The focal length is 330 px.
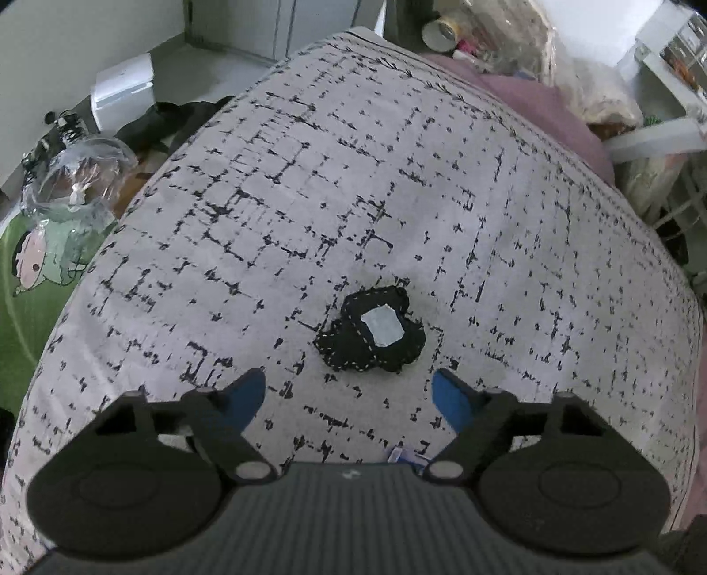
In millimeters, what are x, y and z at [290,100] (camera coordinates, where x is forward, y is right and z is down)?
(257, -53, -176)

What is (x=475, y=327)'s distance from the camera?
23.1 cm

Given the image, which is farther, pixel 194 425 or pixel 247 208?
pixel 247 208

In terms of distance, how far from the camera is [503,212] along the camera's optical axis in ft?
0.879

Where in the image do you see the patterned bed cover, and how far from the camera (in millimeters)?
(309, 199), 232 millimeters

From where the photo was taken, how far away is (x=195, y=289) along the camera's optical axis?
19.3 centimetres

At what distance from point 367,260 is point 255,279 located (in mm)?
78

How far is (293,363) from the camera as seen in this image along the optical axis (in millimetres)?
195

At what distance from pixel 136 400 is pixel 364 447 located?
14.5 cm

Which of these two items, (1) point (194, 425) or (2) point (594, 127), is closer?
(1) point (194, 425)

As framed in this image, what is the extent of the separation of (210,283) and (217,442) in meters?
0.147

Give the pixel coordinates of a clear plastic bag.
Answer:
(80, 177)

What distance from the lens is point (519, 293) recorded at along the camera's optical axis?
247mm

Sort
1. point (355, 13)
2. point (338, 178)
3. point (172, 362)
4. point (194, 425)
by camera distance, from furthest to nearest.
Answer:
point (355, 13)
point (338, 178)
point (172, 362)
point (194, 425)

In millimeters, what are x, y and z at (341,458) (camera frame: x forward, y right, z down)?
(183, -5, 99)

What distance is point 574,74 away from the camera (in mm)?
395

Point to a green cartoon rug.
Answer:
(31,274)

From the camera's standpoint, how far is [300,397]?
0.624 feet

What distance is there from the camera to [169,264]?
193 mm

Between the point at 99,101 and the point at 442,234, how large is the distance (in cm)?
98.6

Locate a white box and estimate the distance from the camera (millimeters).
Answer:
[124, 95], 636 millimeters
